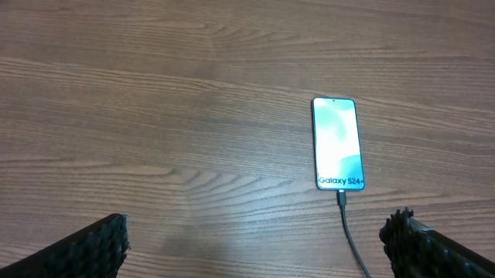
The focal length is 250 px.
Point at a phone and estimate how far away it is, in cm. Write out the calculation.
Pixel: (337, 147)
Endpoints: (335, 98), (341, 189)
Size in pixels = √((341 − 335)² + (189 − 98)²) = 91 px
Actual size ≈ 15.5 cm
Distance = focal length × actual size ÷ size in pixels = 250 × 15.5 ÷ 91 = 42.6 cm
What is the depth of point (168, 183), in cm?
37.5
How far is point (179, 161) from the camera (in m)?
0.387
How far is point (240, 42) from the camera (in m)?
0.468
